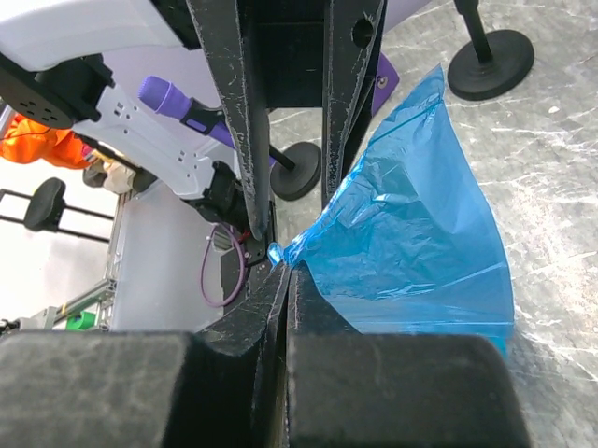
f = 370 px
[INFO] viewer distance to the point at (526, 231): 40.5 cm
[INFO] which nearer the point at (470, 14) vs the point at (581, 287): the point at (581, 287)
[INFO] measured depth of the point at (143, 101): 51.4 cm
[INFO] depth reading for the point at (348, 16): 12.8 cm
